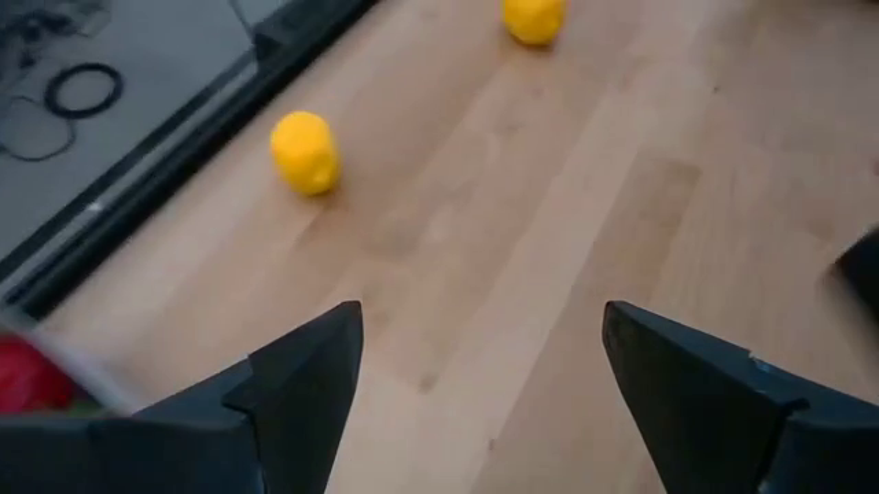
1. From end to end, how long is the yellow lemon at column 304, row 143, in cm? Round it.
6
